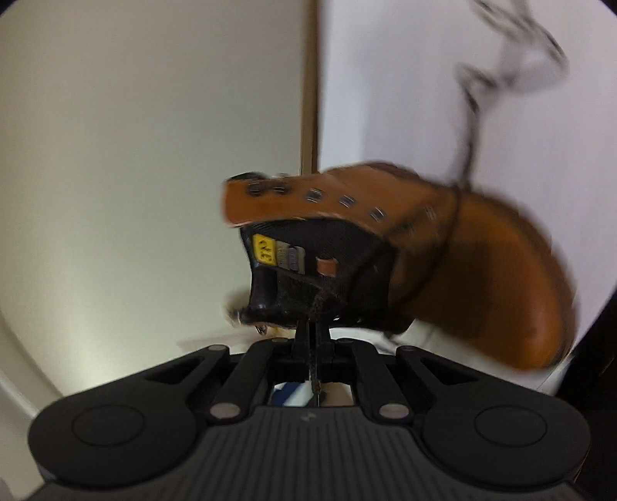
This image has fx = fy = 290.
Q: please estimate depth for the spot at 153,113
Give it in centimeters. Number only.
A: 103.8
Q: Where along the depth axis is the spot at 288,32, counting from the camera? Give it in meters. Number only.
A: 1.114
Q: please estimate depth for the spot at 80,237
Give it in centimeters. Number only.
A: 110.6
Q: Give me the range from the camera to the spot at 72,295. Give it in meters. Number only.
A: 1.211
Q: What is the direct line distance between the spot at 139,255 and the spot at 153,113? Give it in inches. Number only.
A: 29.6
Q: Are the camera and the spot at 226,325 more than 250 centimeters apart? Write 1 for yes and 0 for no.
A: 0
